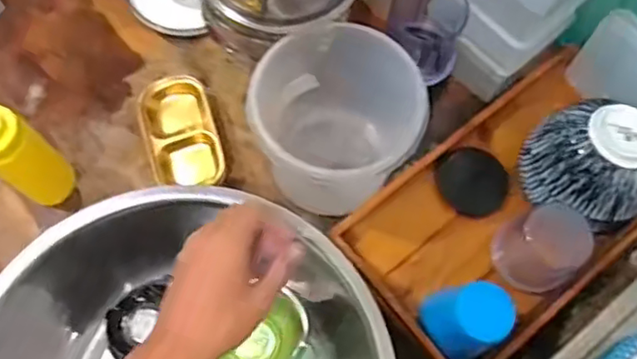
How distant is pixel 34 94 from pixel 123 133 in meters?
0.131

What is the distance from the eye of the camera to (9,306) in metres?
0.583

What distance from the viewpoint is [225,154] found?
75.6 centimetres

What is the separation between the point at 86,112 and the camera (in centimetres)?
78.5

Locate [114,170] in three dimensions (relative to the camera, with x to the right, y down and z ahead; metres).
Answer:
(-0.251, -0.011, 0.757)

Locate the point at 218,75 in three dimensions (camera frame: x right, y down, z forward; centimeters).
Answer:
(-12.9, -13.4, 79.4)

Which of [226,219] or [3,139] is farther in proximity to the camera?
[3,139]

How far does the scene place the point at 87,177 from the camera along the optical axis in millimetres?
756

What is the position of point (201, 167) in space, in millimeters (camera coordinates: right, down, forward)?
(-153, -16, 809)

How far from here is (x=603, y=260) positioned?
2.292 feet

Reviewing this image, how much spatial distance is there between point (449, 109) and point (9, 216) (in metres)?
0.574

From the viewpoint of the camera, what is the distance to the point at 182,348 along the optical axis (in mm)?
440

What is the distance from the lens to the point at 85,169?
29.93 inches

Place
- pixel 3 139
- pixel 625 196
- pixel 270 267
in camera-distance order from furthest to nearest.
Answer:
pixel 625 196
pixel 3 139
pixel 270 267

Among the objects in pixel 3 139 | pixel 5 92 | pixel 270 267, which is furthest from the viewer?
pixel 5 92

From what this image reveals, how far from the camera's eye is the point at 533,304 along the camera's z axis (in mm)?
680

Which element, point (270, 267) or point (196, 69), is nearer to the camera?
point (270, 267)

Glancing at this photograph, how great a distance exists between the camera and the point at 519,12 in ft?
2.076

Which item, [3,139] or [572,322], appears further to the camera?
[572,322]

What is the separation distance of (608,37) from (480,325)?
0.357 meters

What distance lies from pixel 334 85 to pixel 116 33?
30.2 cm

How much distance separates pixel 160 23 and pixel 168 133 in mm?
191

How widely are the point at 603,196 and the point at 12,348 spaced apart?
61.8 cm
